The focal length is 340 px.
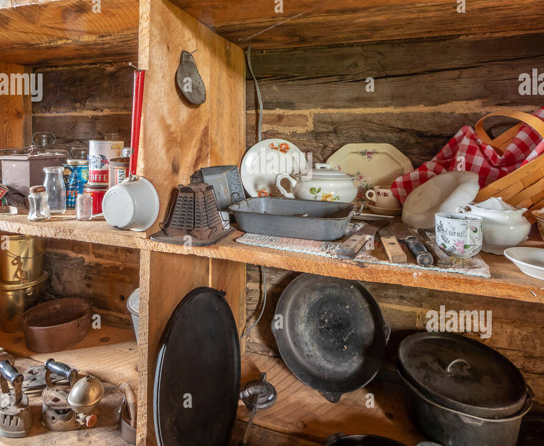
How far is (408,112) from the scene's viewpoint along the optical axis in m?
1.05

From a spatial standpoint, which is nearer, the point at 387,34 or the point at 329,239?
the point at 329,239

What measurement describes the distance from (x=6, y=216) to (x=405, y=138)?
4.06 ft

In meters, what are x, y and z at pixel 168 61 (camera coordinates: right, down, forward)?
(-0.26, -0.41, 0.83)

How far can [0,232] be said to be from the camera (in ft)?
5.38

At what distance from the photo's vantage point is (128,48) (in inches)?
47.6

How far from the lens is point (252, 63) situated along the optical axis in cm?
121

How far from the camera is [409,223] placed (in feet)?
2.90

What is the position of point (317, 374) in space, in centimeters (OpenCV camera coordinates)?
(16, 51, 120)

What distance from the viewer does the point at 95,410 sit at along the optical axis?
116 cm

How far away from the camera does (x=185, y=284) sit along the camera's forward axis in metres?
0.99

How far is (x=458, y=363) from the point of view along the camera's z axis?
0.98 m

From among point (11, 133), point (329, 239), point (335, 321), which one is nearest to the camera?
point (329, 239)

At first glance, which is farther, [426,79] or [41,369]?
[41,369]

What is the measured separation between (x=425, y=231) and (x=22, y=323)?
166 centimetres

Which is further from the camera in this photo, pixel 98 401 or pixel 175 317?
pixel 98 401

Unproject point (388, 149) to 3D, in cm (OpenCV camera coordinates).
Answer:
(38, -24, 108)

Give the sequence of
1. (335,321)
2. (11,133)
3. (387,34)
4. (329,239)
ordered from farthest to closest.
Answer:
1. (11,133)
2. (335,321)
3. (387,34)
4. (329,239)

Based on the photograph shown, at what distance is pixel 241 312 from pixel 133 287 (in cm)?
56

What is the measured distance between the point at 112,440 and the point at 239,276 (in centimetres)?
59

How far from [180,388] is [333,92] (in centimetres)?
98

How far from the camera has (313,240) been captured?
78 cm

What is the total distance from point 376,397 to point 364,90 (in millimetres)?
996
